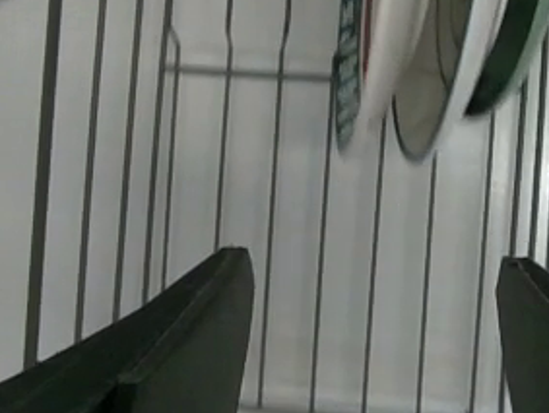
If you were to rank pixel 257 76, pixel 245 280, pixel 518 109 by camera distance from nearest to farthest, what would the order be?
pixel 245 280, pixel 518 109, pixel 257 76

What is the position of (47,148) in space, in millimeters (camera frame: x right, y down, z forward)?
(-138, -37, 492)

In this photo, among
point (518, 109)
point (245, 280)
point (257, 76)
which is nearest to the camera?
point (245, 280)

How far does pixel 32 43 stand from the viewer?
1.609 feet

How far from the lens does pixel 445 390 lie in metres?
0.44

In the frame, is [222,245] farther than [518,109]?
Yes

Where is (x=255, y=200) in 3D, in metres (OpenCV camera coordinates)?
(-0.010, -0.004, 0.460)

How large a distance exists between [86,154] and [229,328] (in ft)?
1.23

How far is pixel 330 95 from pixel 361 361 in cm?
15.6

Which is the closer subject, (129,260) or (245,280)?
(245,280)

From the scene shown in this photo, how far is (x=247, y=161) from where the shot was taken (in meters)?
0.46

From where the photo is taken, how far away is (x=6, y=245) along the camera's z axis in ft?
1.64

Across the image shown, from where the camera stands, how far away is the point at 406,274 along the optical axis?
0.44 metres

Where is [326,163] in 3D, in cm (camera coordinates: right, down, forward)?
(3.1, -2.5, 44.6)

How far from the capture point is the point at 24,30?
0.49 meters

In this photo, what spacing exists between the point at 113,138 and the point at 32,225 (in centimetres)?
7.4

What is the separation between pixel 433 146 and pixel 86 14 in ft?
0.89

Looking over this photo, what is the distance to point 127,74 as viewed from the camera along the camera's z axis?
1.565 feet

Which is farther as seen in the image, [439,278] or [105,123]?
[105,123]

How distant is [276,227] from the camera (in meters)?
0.46

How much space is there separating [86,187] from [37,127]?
0.160 feet

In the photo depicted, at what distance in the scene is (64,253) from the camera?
491 mm

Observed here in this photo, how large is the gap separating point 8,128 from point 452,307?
0.960ft
